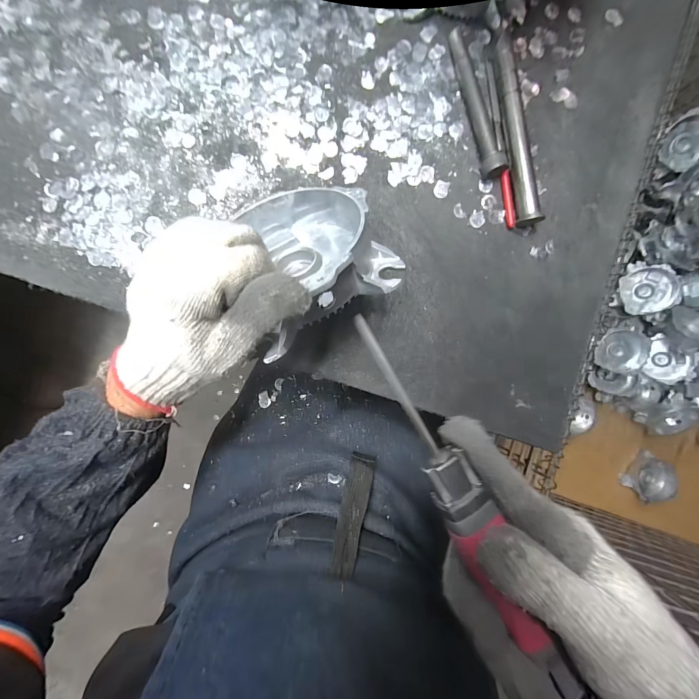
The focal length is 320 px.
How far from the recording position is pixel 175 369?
0.201m

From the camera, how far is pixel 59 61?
304 mm

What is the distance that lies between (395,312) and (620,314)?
963mm

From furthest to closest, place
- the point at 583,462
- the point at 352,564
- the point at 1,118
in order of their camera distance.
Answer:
the point at 583,462 > the point at 1,118 > the point at 352,564

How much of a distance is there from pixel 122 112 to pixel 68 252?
0.477 feet

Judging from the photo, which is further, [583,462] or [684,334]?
[583,462]

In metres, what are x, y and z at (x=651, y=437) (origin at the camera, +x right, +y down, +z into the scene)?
(0.947, 0.277, 0.992)

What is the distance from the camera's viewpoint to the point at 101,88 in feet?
1.004

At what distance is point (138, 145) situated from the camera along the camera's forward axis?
1.009 feet

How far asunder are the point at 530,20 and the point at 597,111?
0.389ft

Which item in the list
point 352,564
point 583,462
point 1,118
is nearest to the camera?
point 352,564

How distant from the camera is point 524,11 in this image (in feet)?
1.084

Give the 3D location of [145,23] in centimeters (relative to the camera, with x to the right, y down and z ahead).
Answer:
(-20.0, -31.9, 31.0)

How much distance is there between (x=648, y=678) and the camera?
144 mm

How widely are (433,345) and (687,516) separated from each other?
1.586 metres

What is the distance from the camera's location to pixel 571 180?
0.331 meters

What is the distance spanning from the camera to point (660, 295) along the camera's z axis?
89.2cm

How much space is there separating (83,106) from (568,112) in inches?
19.25

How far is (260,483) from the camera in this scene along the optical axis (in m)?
0.326

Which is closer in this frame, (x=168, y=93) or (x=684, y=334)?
(x=168, y=93)

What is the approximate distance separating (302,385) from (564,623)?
294 mm

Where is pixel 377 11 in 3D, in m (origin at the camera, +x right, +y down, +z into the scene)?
(0.029, -0.346, 0.325)

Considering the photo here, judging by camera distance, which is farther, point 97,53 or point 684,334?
point 684,334
